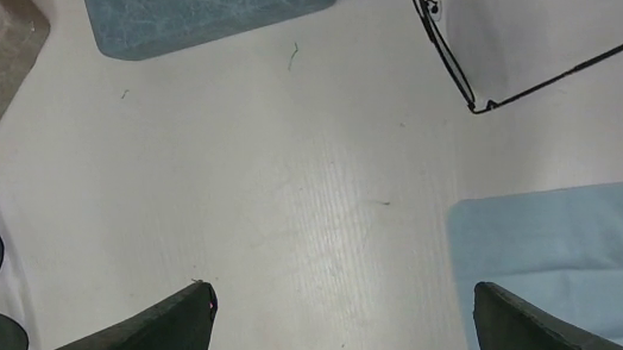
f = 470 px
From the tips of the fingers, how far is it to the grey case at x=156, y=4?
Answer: 9.2 inches
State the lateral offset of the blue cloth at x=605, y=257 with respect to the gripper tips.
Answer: Right by 6.0 inches
